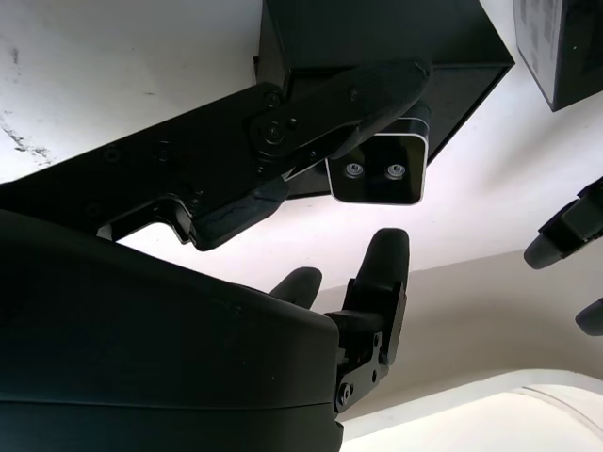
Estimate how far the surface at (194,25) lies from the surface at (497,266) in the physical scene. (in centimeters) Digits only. 112.7
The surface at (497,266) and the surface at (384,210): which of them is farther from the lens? surface at (497,266)
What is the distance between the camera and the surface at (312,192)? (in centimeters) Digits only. 18.9
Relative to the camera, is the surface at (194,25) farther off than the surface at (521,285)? No.
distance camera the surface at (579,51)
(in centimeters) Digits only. 13.4
